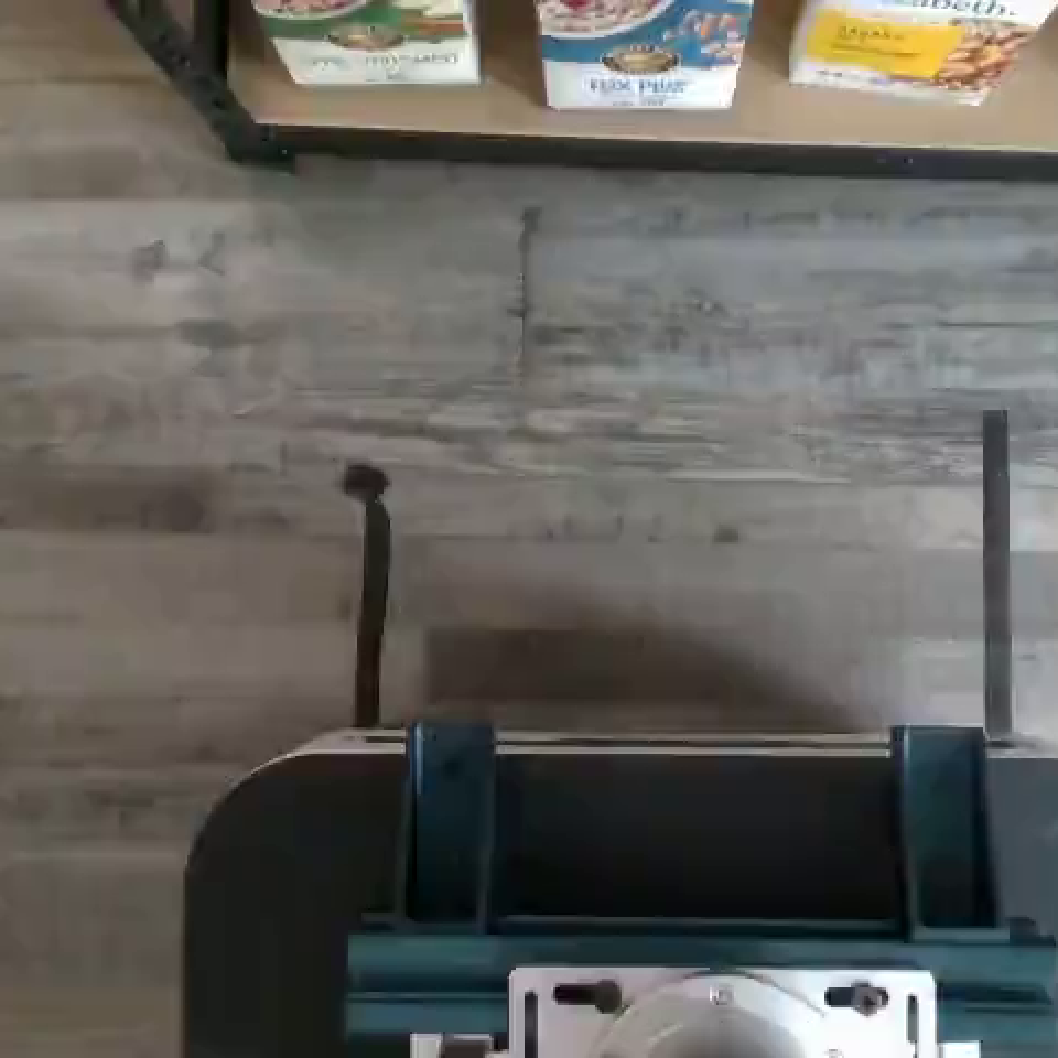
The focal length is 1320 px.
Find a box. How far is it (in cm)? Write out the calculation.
Position in the image: (336, 42)
Edges: (274, 42), (477, 42)
Apparent span = 477 − 274 = 203 px
Physical span ≈ 12.8 cm
Depth = focal length × physical span ÷ apparent span = 1320 × 12.8 ÷ 203 = 83.2 cm
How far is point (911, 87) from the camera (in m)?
0.893
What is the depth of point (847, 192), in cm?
99.5
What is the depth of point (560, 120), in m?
0.920
